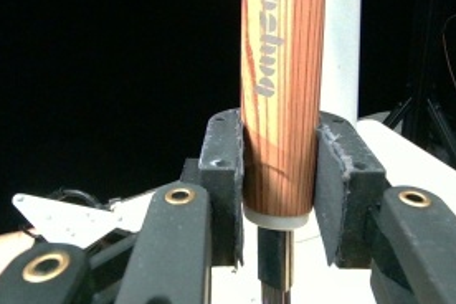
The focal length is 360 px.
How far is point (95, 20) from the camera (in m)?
0.966
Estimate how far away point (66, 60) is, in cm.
98.8
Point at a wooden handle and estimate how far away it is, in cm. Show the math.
Location: (280, 70)
Edges: (242, 70), (321, 73)
Size in pixels = √((321 − 242)² + (73 − 70)²) = 79 px
Physical size ≈ 2.0 cm
Distance = focal length × physical size ÷ size in pixels = 360 × 2.0 ÷ 79 = 9.1 cm
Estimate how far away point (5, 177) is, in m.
1.082
